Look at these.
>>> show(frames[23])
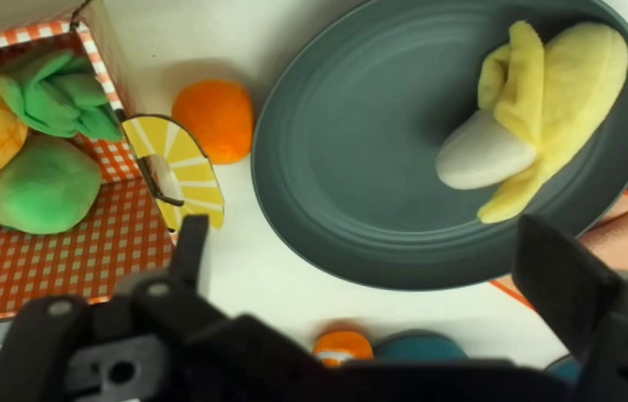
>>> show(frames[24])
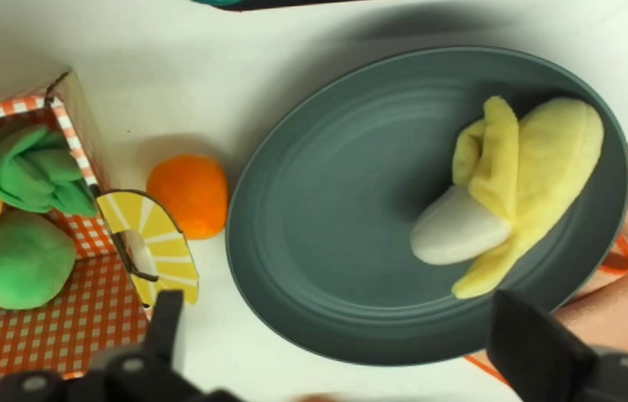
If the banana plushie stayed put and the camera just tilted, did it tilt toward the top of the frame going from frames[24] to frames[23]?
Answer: no
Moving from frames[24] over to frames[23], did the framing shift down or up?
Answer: down
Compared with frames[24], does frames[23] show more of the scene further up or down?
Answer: down
